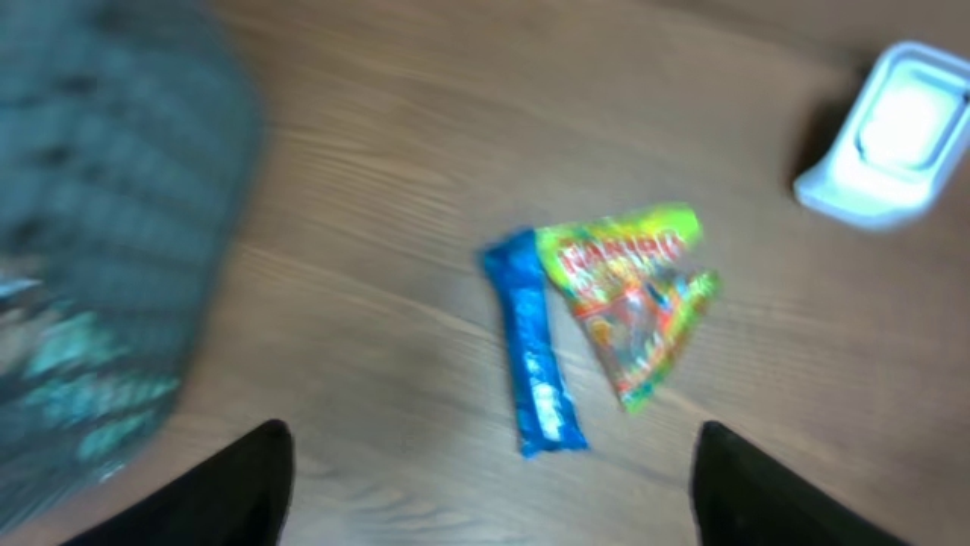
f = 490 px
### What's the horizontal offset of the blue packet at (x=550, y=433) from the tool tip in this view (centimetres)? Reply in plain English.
Probably 5.3 centimeters to the right.

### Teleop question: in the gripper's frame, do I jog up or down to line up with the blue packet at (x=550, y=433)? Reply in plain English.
Go down.

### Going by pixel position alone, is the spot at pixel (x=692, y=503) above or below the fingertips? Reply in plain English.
In the 2D image, the spot at pixel (x=692, y=503) is below the fingertips.

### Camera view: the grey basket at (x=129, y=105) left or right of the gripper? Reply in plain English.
Easy: left.

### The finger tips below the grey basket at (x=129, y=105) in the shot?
Yes.

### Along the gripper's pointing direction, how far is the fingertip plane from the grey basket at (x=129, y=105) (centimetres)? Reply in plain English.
About 20.3 centimeters along the axis.

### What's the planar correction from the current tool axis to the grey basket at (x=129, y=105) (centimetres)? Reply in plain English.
It's 19.1 centimeters to the left and 3.9 centimeters up.

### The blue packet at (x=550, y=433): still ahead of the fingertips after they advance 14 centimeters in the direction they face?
Yes

